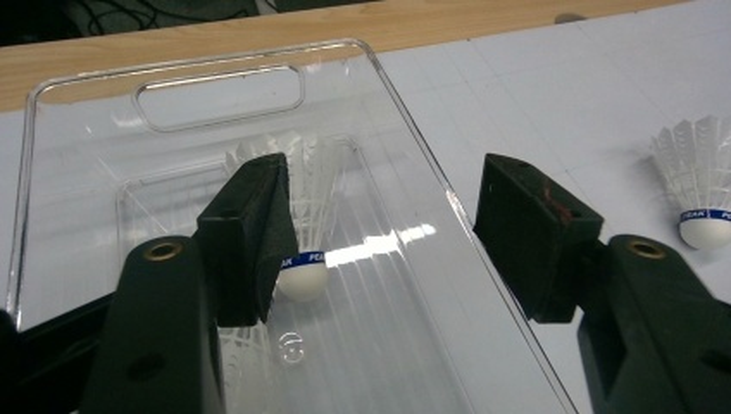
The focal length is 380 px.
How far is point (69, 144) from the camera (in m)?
0.238
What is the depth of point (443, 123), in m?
0.281
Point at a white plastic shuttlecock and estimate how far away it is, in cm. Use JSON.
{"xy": [692, 147], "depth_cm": 23.7}
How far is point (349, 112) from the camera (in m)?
0.277
